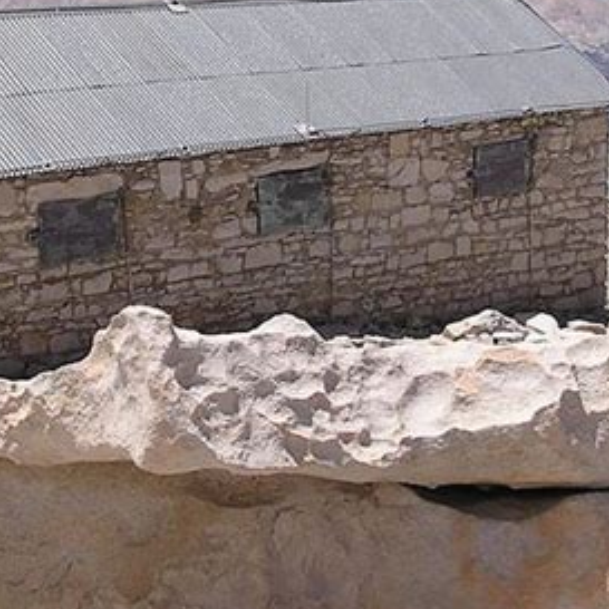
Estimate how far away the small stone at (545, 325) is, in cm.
1613.3
